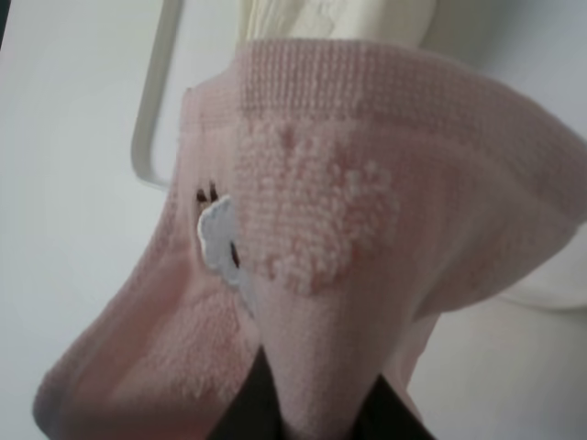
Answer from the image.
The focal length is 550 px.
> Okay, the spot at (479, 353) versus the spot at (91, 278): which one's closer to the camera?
the spot at (479, 353)
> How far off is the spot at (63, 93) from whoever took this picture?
51.5 centimeters
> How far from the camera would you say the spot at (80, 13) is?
50.3 centimeters
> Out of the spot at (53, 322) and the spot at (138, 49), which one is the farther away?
the spot at (53, 322)
